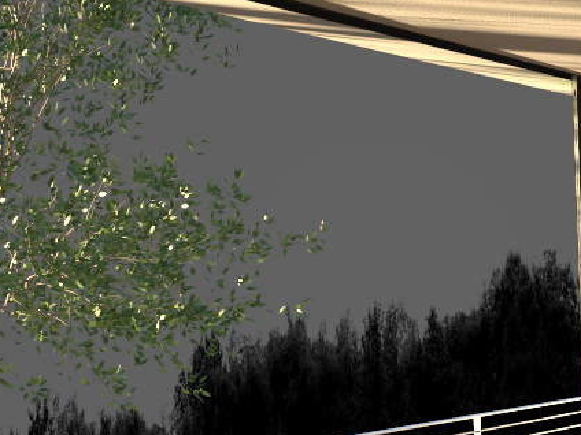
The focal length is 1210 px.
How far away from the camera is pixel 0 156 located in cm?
845

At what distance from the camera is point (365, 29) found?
15.4ft

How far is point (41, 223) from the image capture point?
7.45m

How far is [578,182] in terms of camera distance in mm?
5613

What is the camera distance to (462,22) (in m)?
4.32

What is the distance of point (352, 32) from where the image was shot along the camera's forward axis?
5.09 meters

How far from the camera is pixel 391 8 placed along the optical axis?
420 centimetres

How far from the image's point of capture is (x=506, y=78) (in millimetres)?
6467
